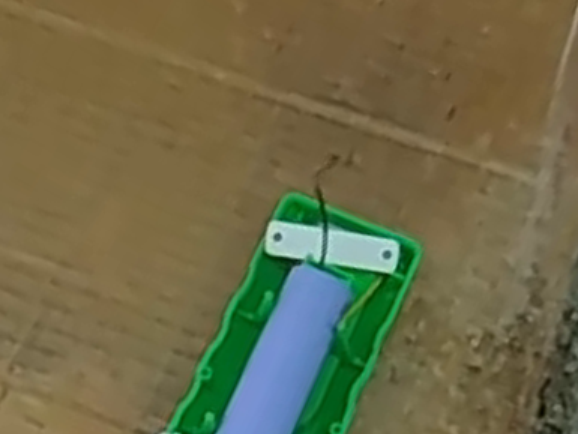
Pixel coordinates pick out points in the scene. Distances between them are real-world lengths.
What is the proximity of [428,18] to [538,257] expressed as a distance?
3.16 inches

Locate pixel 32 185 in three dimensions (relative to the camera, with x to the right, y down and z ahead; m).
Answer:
(-0.074, -0.009, 0.346)

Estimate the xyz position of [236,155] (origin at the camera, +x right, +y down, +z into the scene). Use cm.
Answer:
(-1.5, -1.8, 35.0)

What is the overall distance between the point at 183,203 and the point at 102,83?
0.046 m

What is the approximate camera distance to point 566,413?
329mm

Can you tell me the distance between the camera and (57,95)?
35.6 centimetres

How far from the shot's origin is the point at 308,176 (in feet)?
1.140

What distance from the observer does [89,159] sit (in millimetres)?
350

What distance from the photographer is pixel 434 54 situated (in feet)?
1.176

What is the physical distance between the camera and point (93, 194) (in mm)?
346

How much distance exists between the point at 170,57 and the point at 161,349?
0.090 meters

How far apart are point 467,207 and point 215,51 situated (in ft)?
0.294

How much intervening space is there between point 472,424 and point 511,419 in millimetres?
11

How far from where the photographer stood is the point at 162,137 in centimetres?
35.3

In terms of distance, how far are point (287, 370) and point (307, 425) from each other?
0.020 metres

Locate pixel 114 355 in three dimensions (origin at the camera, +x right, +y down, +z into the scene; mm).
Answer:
(-48, 38, 330)

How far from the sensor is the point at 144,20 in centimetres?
36.5

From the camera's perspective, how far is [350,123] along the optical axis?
352mm
